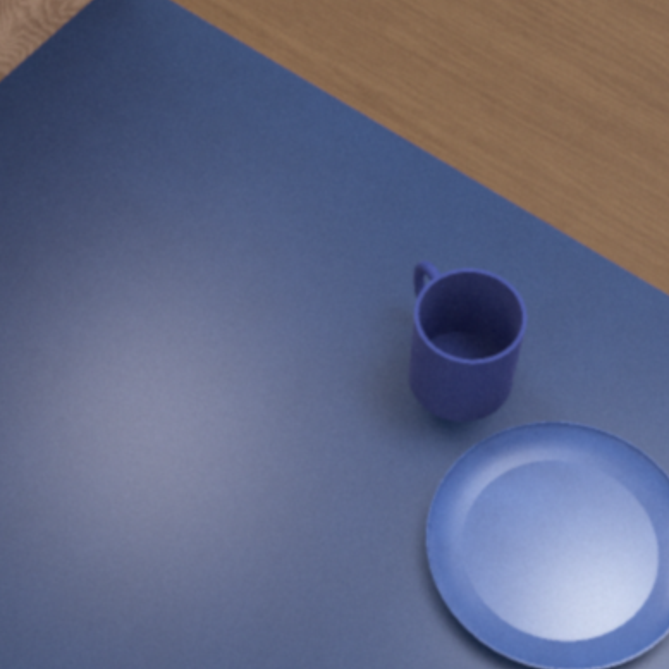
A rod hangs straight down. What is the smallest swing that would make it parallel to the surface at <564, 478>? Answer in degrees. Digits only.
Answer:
90
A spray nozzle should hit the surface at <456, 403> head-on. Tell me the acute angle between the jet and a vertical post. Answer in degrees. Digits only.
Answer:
90
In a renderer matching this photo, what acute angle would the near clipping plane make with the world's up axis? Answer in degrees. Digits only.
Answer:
58
